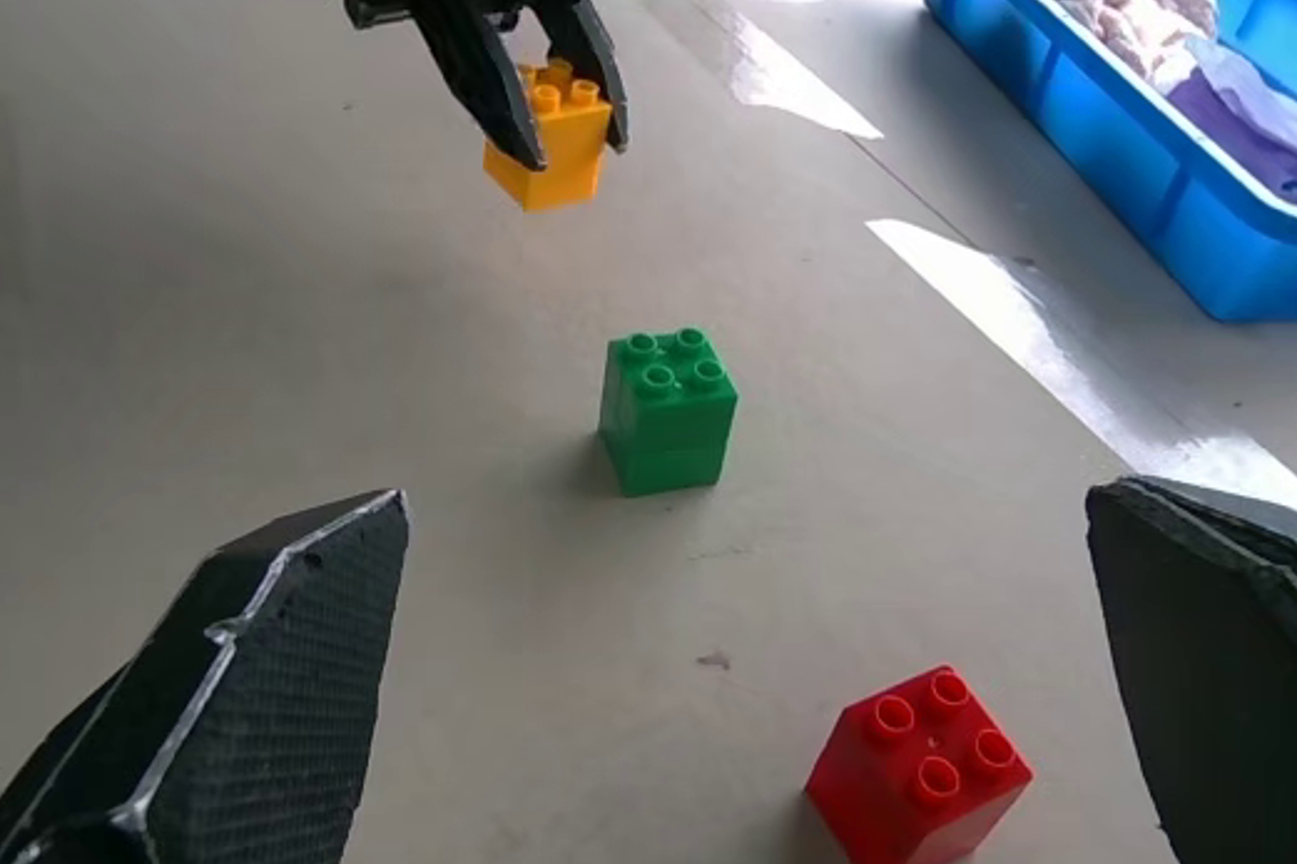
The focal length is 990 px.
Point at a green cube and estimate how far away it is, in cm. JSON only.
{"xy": [668, 407], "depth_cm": 27.2}
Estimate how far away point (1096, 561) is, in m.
0.097
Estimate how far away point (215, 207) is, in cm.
36.8
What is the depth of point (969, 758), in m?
0.203
